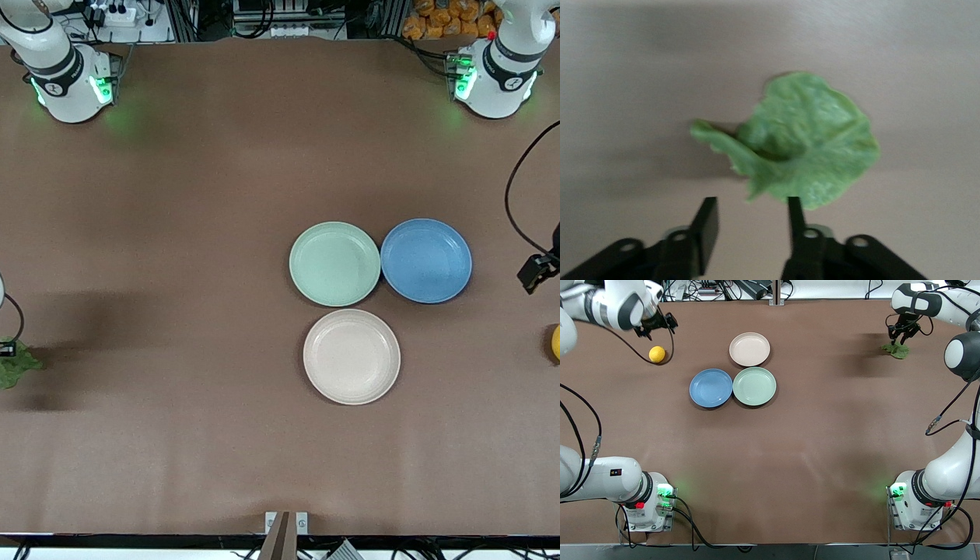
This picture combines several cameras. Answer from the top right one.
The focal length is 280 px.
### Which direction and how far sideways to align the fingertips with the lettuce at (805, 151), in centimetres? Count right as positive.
+3.7

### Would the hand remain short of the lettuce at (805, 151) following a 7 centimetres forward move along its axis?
nope

